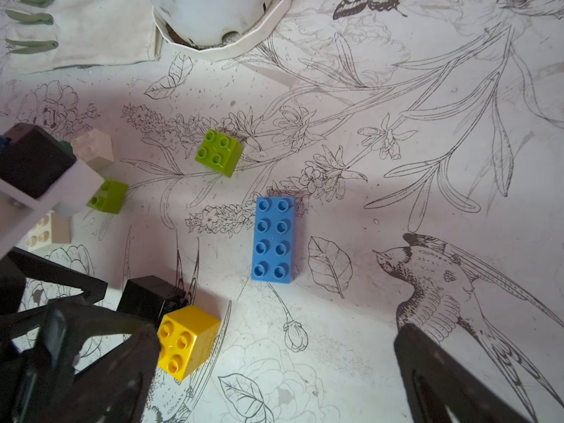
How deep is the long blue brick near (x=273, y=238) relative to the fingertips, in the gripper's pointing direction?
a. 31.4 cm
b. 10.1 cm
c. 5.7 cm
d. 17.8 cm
b
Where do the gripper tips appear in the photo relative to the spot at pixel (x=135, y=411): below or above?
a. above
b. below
a
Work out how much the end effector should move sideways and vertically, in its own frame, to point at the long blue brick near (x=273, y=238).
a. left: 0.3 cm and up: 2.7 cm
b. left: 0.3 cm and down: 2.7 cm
b
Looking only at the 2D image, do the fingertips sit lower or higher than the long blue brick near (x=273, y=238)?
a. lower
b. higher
a
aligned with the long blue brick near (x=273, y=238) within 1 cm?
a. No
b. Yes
a
